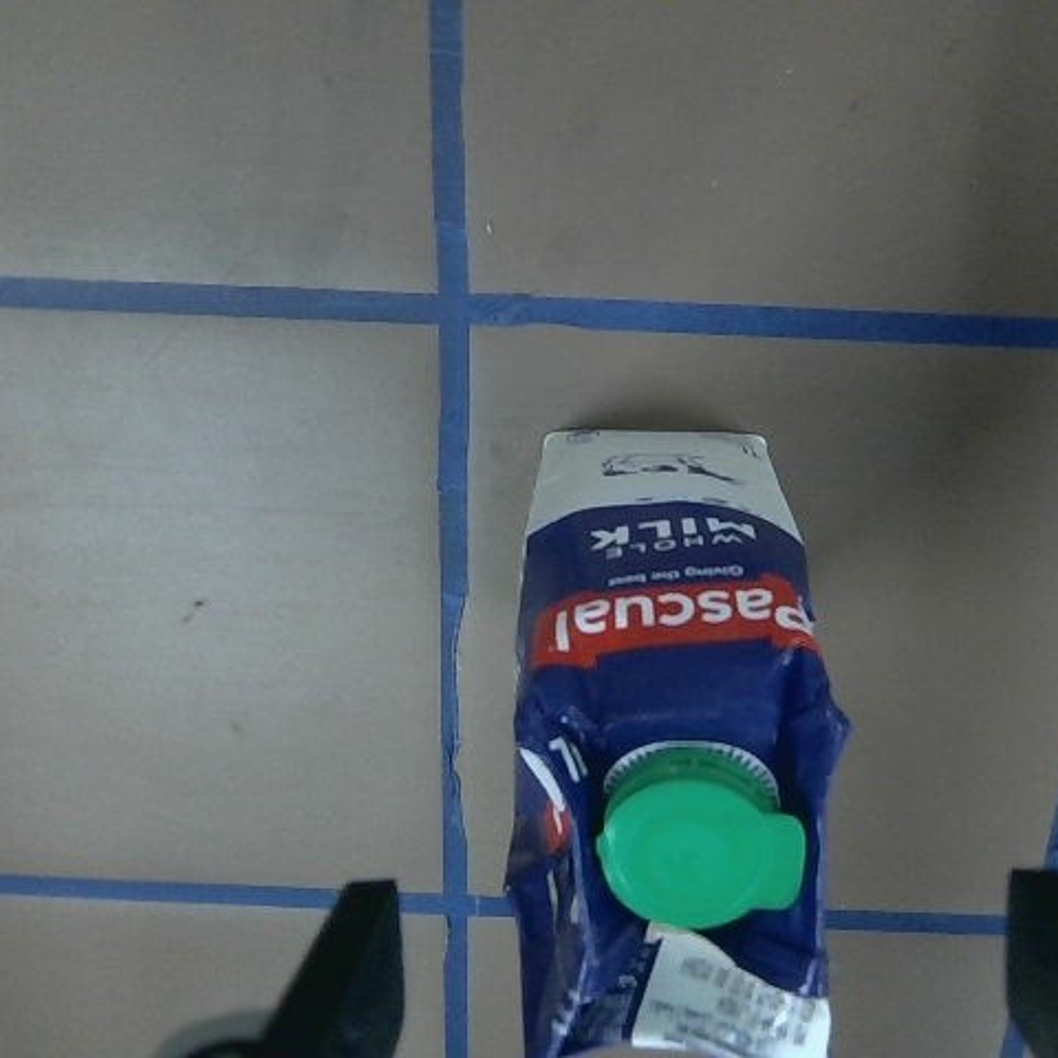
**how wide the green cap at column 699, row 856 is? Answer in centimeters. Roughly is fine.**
3 centimeters

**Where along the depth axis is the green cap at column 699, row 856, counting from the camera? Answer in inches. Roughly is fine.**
7 inches

